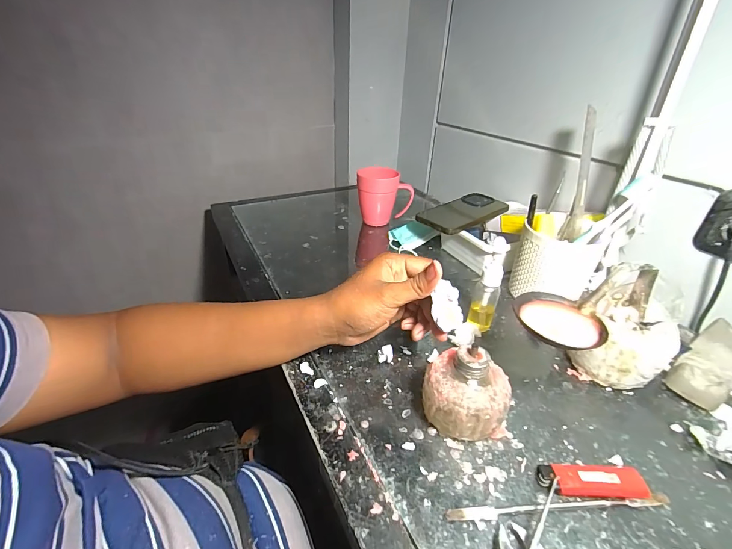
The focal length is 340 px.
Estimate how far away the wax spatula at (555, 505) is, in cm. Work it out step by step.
Edge pixels: (445, 515), (669, 500)
Real size ≈ 17.0 cm
Size in pixels = √((669 - 445)² + (515 - 500)²) = 225 px
Distance from the camera = focal length · real size / size in pixels = 340 · 17.0 / 225 = 25.7 cm
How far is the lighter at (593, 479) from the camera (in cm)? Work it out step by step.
Edge pixels: (537, 480), (646, 483)
Real size ≈ 8.7 cm
Size in pixels = √((646 - 537)² + (483 - 480)²) = 109 px
Distance from the camera = focal length · real size / size in pixels = 340 · 8.7 / 109 = 27.1 cm
